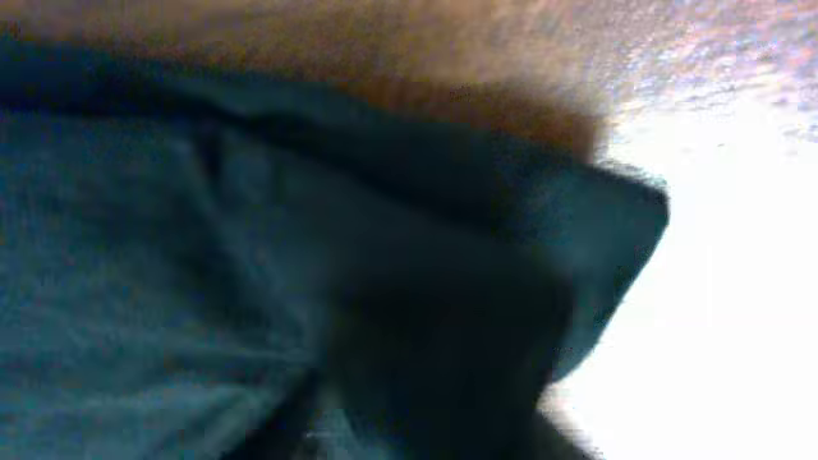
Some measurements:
TCP to the dark cloth at (256, 256), side/vertical/depth components in millimetres?
33 to the left; 27 up; 10 forward

